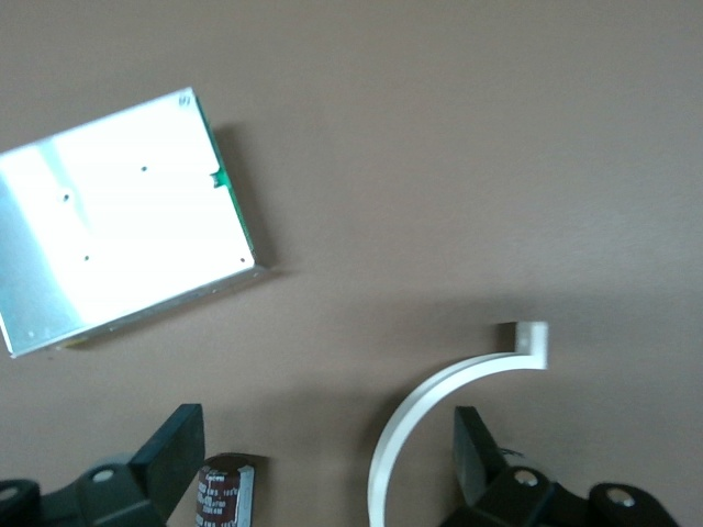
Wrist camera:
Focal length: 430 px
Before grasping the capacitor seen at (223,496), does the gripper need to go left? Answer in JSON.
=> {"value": true}
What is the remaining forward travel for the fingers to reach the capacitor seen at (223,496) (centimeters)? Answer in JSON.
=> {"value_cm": 4.5}
